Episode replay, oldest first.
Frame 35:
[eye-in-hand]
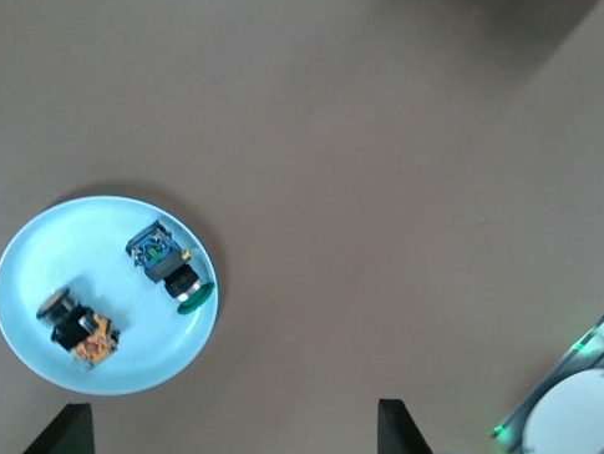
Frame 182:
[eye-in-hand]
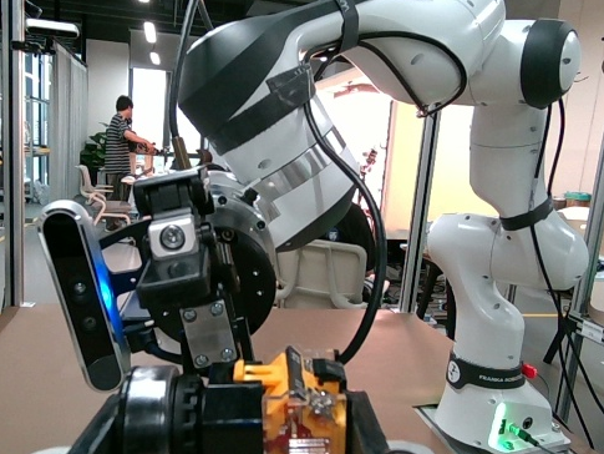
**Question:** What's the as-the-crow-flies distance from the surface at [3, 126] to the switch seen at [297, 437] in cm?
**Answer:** Roughly 135.0 cm.

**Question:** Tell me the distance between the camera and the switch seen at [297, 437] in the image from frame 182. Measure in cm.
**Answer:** 13.7 cm or so.

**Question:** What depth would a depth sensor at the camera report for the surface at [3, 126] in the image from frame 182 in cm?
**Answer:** The surface at [3, 126] in the image from frame 182 sits about 119.5 cm away.

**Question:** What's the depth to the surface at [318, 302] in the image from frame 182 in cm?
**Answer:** It's about 219.8 cm away.

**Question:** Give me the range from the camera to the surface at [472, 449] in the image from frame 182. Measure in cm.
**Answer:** 86.5 cm from the camera.

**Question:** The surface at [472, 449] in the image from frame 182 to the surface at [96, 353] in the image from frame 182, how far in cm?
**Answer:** Approximately 79.2 cm.

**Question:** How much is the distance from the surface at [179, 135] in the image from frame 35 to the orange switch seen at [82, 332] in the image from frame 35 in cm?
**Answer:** Roughly 18.6 cm in a straight line.

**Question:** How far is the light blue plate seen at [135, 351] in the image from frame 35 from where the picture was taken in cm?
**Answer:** 44.3 cm, roughly.

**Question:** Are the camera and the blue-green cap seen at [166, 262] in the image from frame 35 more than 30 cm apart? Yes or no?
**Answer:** yes

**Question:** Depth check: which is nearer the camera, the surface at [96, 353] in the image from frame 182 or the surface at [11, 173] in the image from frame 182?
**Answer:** That would be the surface at [96, 353] in the image from frame 182.

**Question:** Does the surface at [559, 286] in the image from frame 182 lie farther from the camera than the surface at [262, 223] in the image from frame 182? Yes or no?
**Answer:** yes

